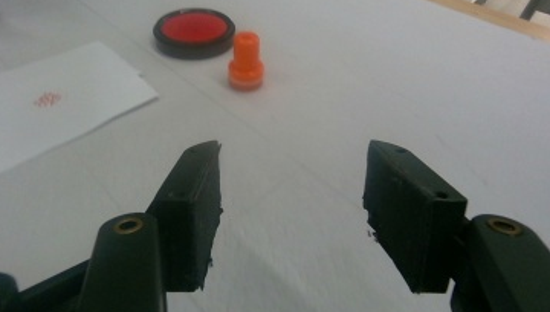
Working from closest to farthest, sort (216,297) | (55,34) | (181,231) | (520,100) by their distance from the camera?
(181,231), (216,297), (520,100), (55,34)

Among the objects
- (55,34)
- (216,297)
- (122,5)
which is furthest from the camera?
(122,5)

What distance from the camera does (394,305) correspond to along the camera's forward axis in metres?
0.146

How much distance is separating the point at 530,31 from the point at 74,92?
1.551 ft

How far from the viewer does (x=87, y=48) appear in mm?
267

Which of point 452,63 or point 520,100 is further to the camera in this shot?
point 452,63

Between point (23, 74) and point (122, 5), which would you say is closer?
point (23, 74)

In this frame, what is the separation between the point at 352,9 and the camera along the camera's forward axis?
0.348 meters

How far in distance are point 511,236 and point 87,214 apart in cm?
17.2

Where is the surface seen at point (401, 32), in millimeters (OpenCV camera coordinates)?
(121, -119, 320)

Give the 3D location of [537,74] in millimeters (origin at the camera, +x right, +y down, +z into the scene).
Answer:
(221, -69, 284)

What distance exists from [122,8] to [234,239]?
27.8 cm

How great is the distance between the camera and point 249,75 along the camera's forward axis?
0.233 meters

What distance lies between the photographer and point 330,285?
150 mm

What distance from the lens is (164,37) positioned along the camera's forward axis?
0.262 m

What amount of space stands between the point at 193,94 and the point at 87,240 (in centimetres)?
12.1

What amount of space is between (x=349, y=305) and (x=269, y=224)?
0.169 feet

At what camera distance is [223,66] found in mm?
261

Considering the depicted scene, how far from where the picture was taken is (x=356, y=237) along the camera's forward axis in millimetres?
167

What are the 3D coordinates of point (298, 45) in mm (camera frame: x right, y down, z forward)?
(21, -98, 292)

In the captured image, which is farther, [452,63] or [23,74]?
[452,63]

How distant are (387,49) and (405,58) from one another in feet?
0.062

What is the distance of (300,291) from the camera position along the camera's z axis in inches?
5.80
